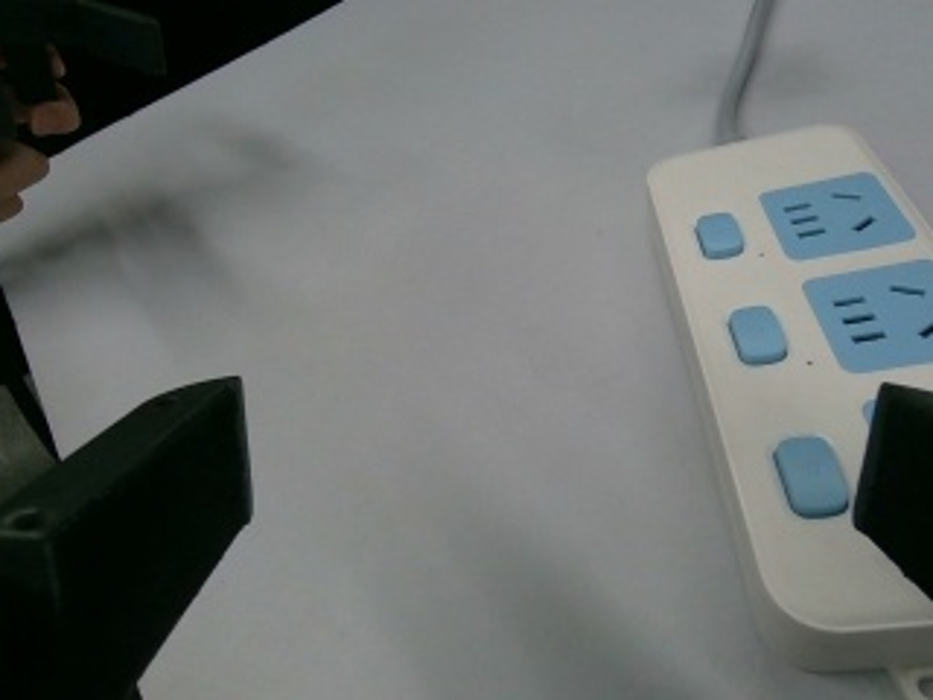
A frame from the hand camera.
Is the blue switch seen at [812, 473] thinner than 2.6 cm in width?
yes
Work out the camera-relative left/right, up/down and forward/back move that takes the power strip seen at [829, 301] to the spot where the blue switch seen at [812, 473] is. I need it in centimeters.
2.0 cm left; 3.9 cm down; 2.9 cm back
